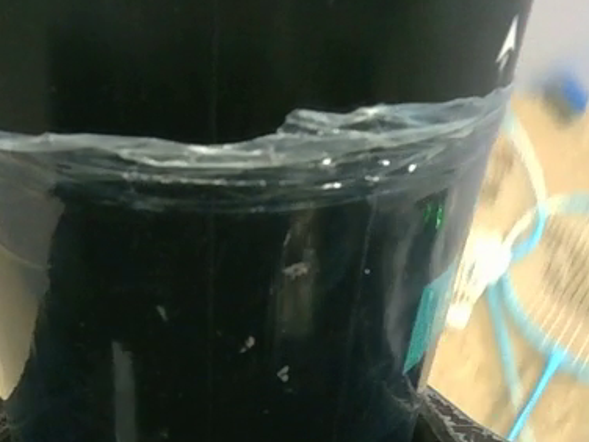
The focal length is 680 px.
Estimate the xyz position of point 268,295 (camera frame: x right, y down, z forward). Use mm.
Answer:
(-3, 8, 72)

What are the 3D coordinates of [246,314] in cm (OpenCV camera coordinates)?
(-0.5, 1.0, 7.3)

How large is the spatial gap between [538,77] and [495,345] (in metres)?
0.397

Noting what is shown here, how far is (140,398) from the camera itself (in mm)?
78

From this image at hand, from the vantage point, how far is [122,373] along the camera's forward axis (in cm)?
7.6

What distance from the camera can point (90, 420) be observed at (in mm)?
81

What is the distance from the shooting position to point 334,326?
0.255 ft

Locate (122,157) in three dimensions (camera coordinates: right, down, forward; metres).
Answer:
(-0.016, -0.006, 0.064)

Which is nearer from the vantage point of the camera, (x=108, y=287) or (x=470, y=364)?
(x=108, y=287)

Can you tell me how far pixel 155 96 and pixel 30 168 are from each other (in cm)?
1.6

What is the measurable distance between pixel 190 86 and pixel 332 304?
0.030m

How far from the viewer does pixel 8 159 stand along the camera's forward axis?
6.6 centimetres

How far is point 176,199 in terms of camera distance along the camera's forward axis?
0.066m

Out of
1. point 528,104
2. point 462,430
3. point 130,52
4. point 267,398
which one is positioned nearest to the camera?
point 130,52

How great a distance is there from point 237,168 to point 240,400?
2.9cm

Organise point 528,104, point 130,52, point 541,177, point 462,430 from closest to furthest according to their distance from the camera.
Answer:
point 130,52
point 462,430
point 541,177
point 528,104

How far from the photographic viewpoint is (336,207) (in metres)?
0.070

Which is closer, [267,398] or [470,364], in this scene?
[267,398]

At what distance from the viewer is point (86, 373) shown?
0.254ft

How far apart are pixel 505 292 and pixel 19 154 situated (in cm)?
62.6

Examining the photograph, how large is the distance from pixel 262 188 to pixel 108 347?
26mm

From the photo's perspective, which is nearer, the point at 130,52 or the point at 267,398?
the point at 130,52

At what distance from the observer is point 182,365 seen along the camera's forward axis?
75mm
